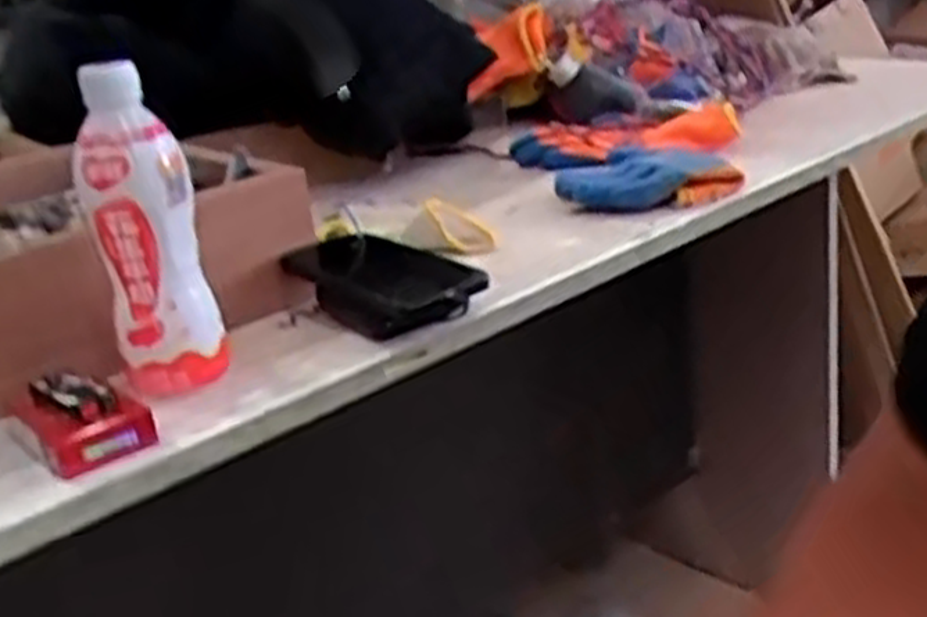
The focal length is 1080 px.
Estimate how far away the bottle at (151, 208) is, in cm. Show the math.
Endpoints: (99, 63), (190, 390)
True span ≈ 21.3 cm
Apparent span = √((190 - 99)² + (390 - 63)²) = 339 px
Depth = focal length · true span / apparent span = 1080 · 21.3 / 339 = 67.9 cm
